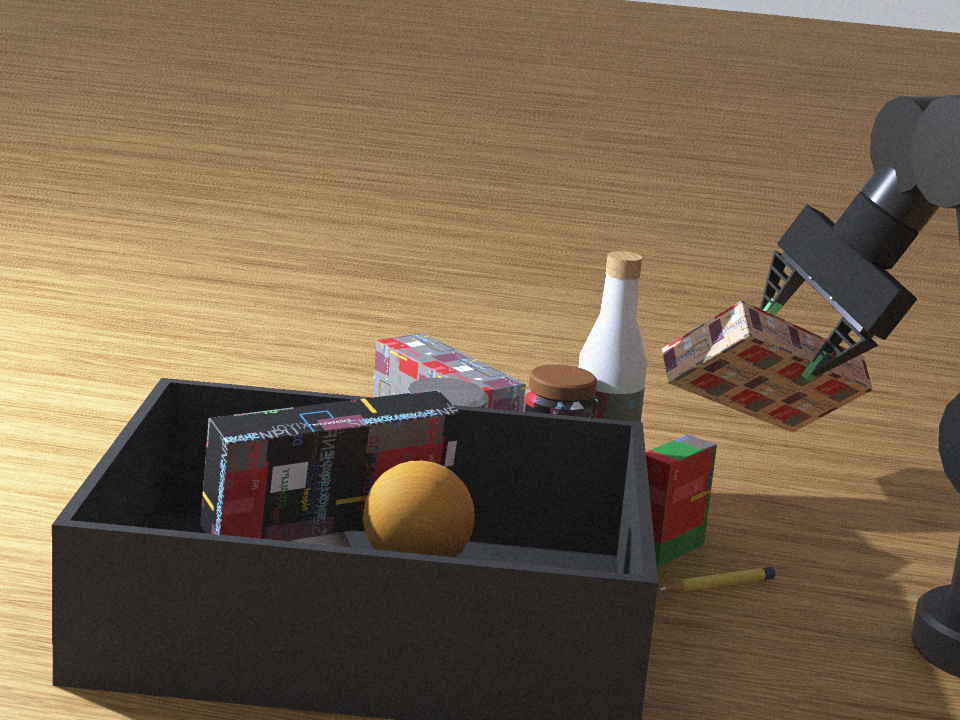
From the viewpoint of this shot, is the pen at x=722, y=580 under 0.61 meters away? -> no
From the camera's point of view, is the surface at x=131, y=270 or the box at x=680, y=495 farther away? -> surface at x=131, y=270
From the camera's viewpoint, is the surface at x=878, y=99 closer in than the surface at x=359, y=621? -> no
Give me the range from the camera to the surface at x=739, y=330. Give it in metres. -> 1.43
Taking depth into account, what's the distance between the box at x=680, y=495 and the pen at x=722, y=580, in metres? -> 0.08
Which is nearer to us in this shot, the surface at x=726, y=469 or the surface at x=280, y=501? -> surface at x=280, y=501
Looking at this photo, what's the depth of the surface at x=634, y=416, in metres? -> 1.46
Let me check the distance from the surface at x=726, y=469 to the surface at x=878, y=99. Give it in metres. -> 2.54
